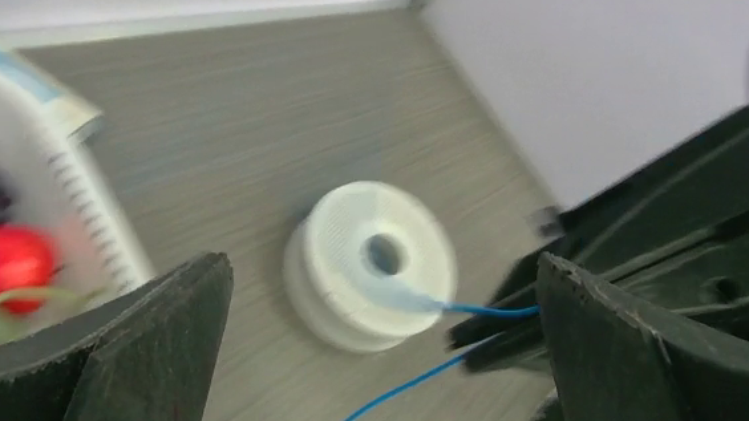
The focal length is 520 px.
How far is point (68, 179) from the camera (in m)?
0.40
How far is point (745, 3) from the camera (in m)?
0.74
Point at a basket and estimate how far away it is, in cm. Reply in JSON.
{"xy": [63, 195], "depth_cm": 41.2}
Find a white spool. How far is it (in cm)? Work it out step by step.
Pixel: (369, 238)
Edges: (292, 303), (442, 228)
Span in the image = sqrt((442 - 292)**2 + (303 - 228)**2) = 168 px
Real span ~ 21.5 cm
Distance = focal length * real span / span in the image = 520 * 21.5 / 168 = 66.5 cm
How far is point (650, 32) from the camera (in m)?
0.83
